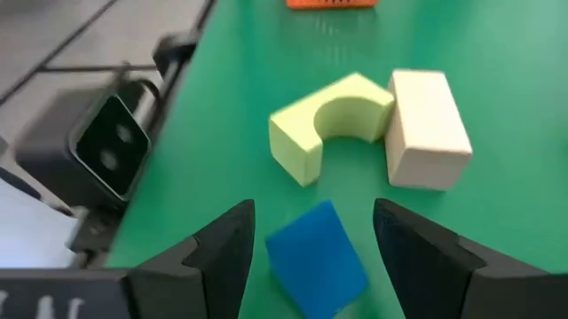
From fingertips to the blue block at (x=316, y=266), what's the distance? Something like 0.020m.
